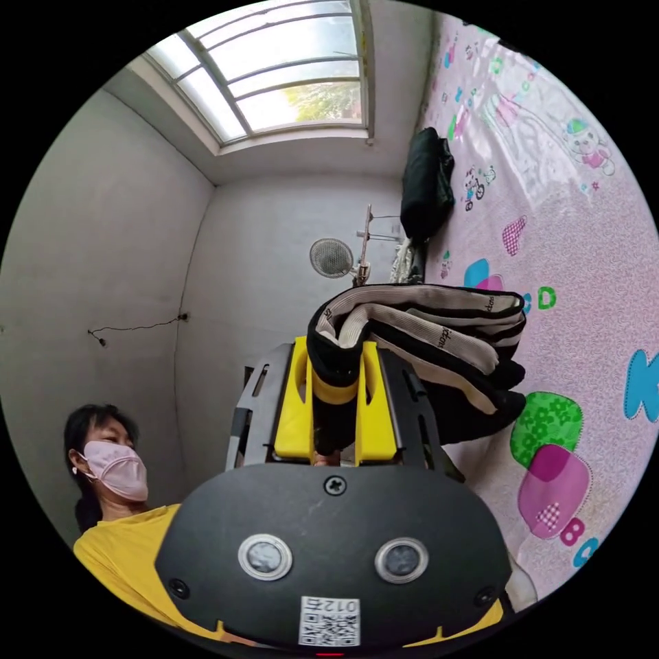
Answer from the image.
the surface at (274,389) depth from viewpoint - 8.0 cm
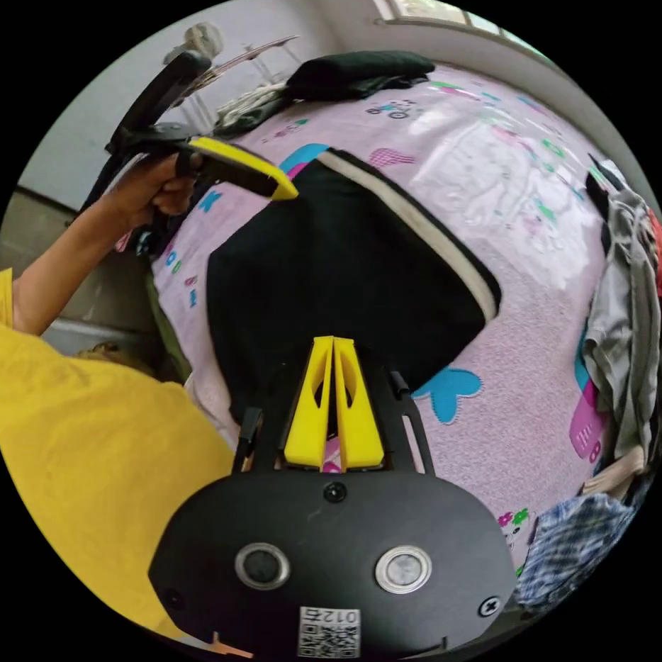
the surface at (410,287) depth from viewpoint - 17.4 cm
